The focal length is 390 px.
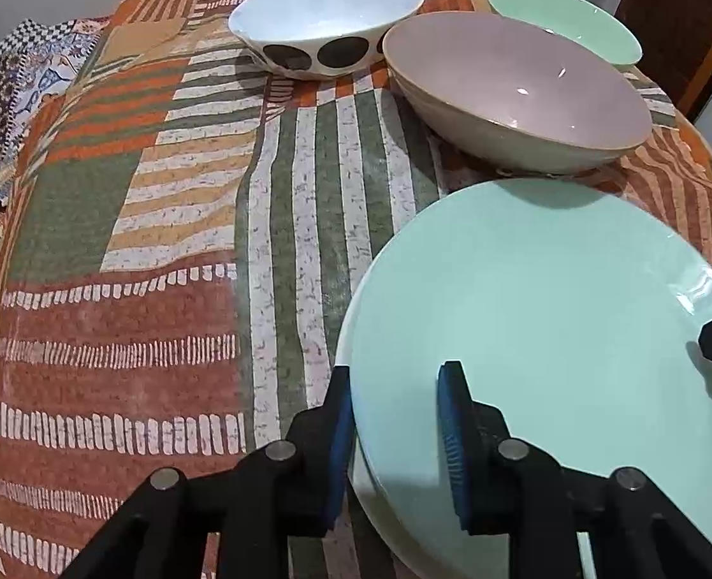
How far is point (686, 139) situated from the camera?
0.23m

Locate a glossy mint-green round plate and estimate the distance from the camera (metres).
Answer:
[548,349], 0.138 metres

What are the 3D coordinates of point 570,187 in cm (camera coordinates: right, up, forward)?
(10.2, 4.9, 16.3)

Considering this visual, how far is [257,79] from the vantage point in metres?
0.26

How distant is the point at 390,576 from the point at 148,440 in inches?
4.51

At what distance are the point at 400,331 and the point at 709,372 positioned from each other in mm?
149

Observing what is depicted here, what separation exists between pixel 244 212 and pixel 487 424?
0.501ft

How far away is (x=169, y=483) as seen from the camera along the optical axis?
0.219ft

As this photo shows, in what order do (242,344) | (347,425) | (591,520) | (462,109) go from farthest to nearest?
(242,344) → (462,109) → (347,425) → (591,520)

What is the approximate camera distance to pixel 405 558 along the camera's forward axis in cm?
8.5

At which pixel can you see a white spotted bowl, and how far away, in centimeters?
(328, 24), 27.1 centimeters

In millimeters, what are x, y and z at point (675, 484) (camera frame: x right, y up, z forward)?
(124, -81, 102)

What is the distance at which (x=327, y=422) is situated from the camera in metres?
0.09

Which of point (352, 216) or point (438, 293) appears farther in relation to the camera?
point (352, 216)

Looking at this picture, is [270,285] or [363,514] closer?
[363,514]

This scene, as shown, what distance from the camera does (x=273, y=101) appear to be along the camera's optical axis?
0.24 metres

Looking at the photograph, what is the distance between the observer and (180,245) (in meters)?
0.19

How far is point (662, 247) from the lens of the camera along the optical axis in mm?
149

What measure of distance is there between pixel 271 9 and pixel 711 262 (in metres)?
0.38
